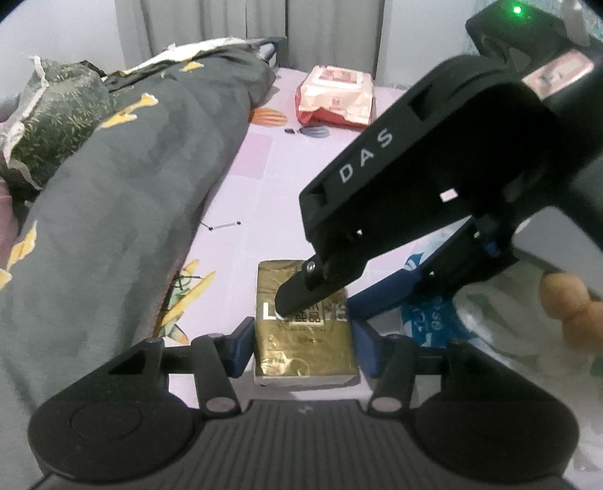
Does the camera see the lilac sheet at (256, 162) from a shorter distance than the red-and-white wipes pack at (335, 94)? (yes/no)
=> Yes
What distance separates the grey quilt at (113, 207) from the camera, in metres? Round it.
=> About 0.17 m
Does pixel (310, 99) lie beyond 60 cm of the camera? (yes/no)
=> No
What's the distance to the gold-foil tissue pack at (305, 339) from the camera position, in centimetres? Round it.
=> About 13 cm
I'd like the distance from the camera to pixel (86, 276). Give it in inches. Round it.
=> About 6 in
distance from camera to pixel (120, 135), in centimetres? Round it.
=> About 21 cm
